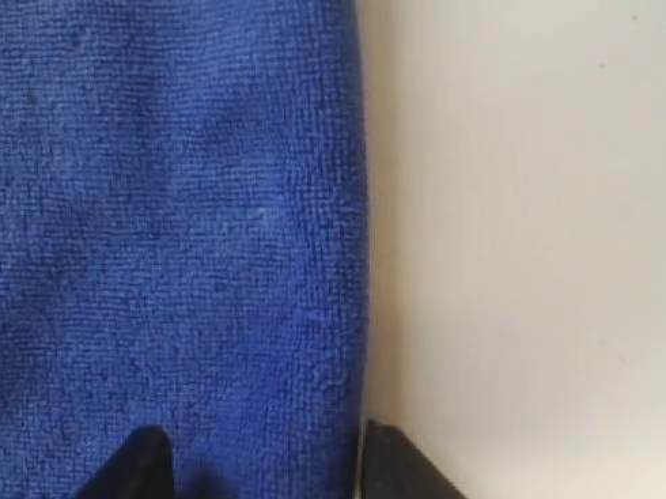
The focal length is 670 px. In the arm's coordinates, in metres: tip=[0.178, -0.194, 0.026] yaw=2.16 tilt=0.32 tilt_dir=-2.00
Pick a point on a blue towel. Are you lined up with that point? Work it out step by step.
Blue towel: pixel (94, 203)
Spot straight below the gripper: (266, 474)
Offset right in the image ~ -0.034 m
Offset up in the image ~ 0.048 m
Image right, in the arm's axes = (cos(yaw), sin(yaw)) = (cos(2.16), sin(2.16)) = (-0.556, 0.831)
Image up, in the arm's axes = (-sin(yaw), cos(yaw)) = (-0.831, -0.556)
Move = offset right * image right + offset up * image up = -0.034 * (-0.556, 0.831) + 0.048 * (-0.831, -0.556) = (-0.021, -0.055) m
Target = tip + move = (0.178, -0.194) + (-0.021, -0.055) = (0.157, -0.249) m
Distance to move = sqrt((-0.021)**2 + (-0.055)**2) = 0.059 m
Lined up (within 0.02 m)? 0.059 >= 0.02, so no
